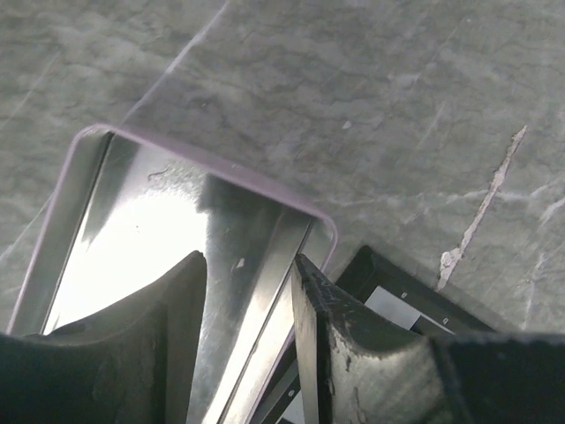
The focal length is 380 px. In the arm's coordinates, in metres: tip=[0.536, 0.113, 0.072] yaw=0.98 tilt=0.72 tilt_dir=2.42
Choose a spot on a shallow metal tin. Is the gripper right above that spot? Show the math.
Shallow metal tin: pixel (154, 200)
Spot straight below the gripper: (241, 226)
Error right in the picture ≈ -0.046 m
Error up in the picture ≈ 0.015 m
Picture right, in the arm's axes = (cos(yaw), sin(yaw)) = (cos(0.98), sin(0.98)) = (0.557, 0.830)
Picture up, in the arm's axes = (-sin(yaw), cos(yaw)) = (-0.830, 0.557)
Move = error right * picture right + error up * picture up = -0.046 * (0.557, 0.830) + 0.015 * (-0.830, 0.557) = (-0.038, -0.030) m
Goal = tip + move = (0.536, 0.113) + (-0.038, -0.030) = (0.498, 0.083) m
Distance to move = sqrt((-0.038)^2 + (-0.030)^2) = 0.048 m
Lined up (within 0.02 m)? 0.048 >= 0.02, so no
